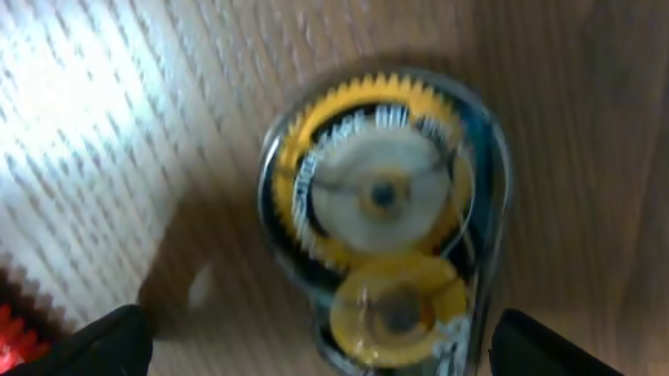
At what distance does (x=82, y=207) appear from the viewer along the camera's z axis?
0.087 meters

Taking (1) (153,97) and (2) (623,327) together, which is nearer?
(1) (153,97)

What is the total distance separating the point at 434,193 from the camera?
0.265 feet

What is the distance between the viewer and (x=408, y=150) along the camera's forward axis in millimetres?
78

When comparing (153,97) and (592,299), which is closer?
(153,97)

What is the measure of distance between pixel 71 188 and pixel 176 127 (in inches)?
1.04

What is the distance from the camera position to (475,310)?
0.306ft

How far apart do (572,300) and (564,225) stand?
0.073 feet

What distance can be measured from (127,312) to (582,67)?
0.110 meters

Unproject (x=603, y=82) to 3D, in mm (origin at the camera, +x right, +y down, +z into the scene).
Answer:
(56, -22, 89)

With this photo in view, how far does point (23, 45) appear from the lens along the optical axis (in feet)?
0.246

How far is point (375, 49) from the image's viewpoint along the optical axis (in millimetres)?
82

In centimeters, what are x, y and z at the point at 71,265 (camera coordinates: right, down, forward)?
(-5.9, 1.7, 9.2)

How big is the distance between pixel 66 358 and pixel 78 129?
0.140 ft

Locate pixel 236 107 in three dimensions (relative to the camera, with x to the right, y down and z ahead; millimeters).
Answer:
(-20, -16, 83)

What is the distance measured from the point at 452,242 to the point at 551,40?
45 mm

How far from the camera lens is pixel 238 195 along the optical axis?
0.090 metres

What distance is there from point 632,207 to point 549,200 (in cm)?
2.1

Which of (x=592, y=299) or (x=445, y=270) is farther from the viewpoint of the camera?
(x=592, y=299)

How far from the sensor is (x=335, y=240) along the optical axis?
8.4cm

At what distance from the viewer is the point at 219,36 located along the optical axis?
0.257 ft
